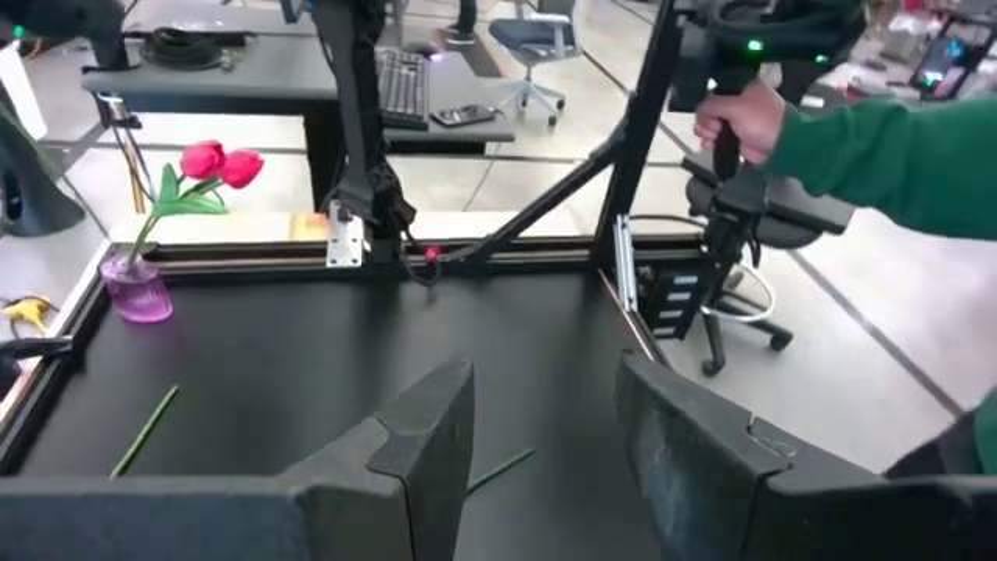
Prompt: depth of the green leaf near (172, 184)
Response: About 50.7 cm

Prompt: Does the small purple vase near (136, 287) surpass 9 cm in width? True or false?
Response: False

Prompt: how far is the green sleeve near (898, 158) from the green leaf near (172, 184) in real life
Response: About 69.4 cm

Prompt: In terms of depth, which comes first from the camera: the green sleeve near (898, 158) or the small purple vase near (136, 287)?
Response: The green sleeve

